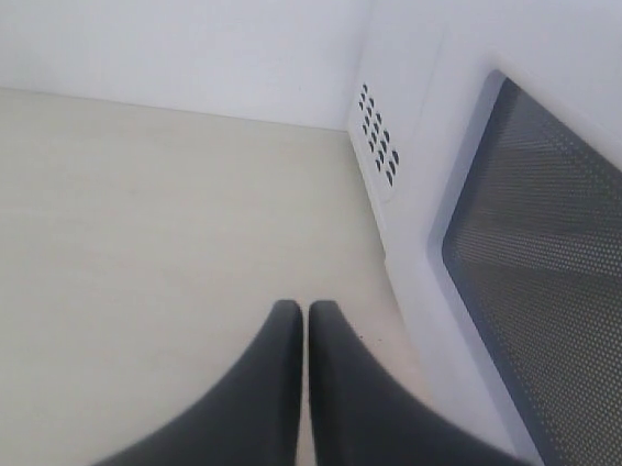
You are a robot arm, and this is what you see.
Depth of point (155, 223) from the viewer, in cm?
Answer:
Approx. 45.5 cm
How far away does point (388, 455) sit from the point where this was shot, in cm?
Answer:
Approx. 5.9 cm
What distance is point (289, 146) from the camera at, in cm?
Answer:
Approx. 61.6 cm
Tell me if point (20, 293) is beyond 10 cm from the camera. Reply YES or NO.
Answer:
YES
